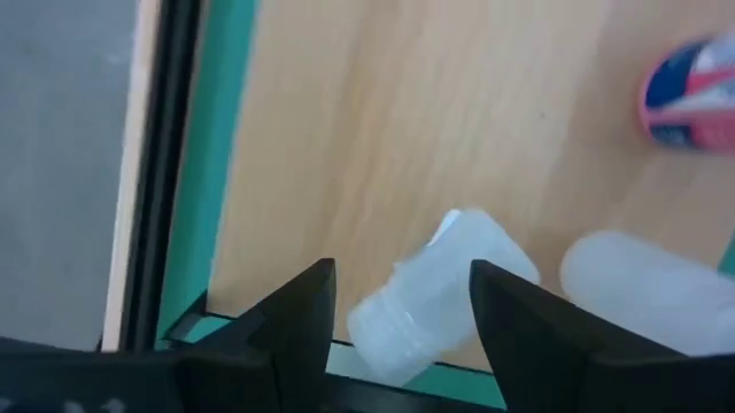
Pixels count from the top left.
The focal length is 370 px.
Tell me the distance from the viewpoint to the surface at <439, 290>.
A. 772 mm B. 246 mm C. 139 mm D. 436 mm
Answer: C.
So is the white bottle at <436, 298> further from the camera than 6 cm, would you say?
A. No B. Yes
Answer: B.
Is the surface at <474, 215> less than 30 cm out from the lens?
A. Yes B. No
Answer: A.
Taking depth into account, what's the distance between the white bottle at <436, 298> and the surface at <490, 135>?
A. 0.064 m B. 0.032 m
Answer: A.
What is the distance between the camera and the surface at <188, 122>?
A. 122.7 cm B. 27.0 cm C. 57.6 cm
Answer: B.
